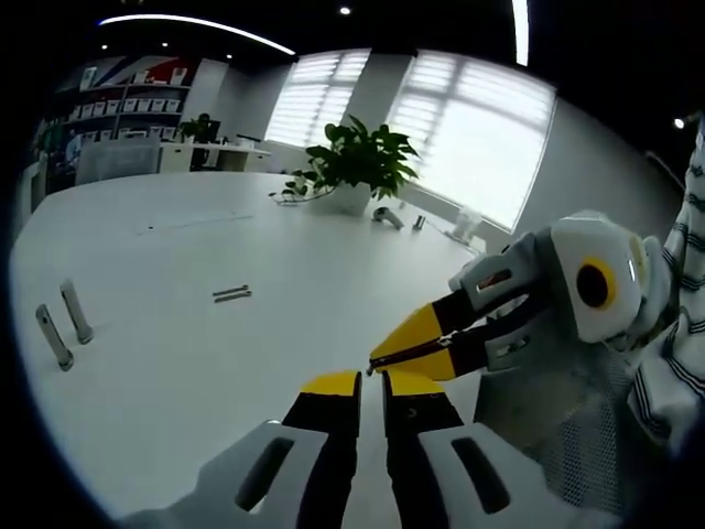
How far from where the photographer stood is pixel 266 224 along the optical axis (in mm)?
494

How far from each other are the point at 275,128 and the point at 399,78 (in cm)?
220.5

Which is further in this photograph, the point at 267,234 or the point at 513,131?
the point at 513,131

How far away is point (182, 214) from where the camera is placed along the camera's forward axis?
38.7cm

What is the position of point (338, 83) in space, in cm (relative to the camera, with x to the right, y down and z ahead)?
(-41.5, -263.0, 250.3)

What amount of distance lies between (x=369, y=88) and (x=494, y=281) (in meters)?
3.092

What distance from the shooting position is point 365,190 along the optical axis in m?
0.779

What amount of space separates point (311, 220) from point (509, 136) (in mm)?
2329

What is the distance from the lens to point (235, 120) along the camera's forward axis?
356.4 cm

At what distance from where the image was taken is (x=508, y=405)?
8.14 inches

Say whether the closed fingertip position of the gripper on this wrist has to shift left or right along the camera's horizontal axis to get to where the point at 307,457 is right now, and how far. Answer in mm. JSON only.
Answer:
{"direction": "left", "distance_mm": 20}

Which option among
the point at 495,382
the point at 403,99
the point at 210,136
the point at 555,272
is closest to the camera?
the point at 555,272

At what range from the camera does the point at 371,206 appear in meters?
1.123

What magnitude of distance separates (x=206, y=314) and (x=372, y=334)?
0.685 ft

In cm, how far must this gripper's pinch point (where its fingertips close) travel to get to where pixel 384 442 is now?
10.6

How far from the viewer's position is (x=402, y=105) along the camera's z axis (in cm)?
218.5

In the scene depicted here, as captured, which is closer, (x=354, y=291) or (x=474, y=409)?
(x=474, y=409)

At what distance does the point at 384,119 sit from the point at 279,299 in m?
2.677

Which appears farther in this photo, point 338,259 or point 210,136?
point 210,136

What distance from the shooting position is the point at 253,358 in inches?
7.74

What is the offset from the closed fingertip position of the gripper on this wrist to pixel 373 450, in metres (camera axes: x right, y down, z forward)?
(0.001, 0.094, 0.039)

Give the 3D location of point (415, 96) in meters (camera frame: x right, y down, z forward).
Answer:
(0.544, -1.973, 2.086)

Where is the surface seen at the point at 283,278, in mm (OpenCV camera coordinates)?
(-127, 13, 336)

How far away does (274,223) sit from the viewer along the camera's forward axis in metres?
0.519

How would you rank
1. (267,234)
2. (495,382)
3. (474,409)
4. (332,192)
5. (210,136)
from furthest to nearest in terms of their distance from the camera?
1. (210,136)
2. (332,192)
3. (267,234)
4. (495,382)
5. (474,409)

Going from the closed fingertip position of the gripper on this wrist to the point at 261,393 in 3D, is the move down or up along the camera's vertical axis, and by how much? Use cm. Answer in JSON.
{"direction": "down", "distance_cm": 5.0}

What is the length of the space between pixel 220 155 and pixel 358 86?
227.4 cm
